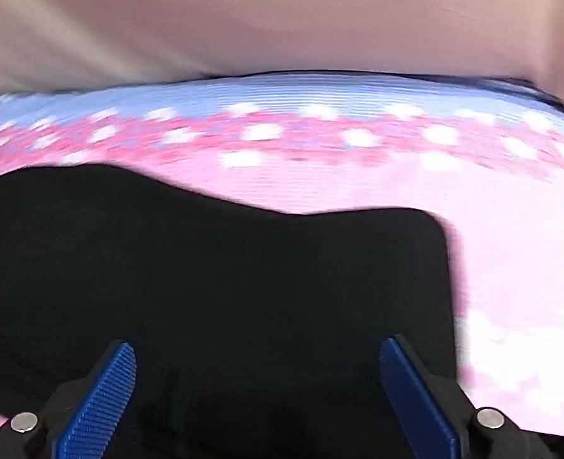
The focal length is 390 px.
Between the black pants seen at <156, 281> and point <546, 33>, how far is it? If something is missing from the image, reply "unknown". 501 mm
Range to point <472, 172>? 333 mm
